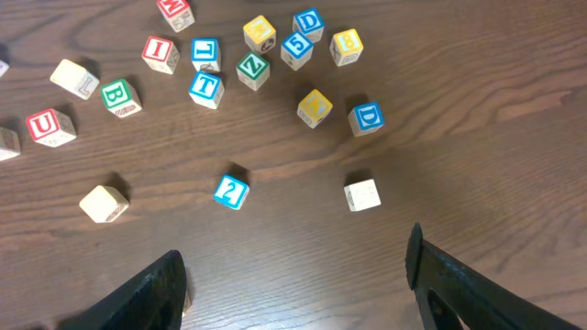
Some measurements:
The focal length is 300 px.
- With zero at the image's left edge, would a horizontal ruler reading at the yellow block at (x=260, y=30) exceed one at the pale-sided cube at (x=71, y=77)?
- Yes
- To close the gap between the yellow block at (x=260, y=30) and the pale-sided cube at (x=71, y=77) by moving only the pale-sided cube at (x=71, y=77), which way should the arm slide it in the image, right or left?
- Right
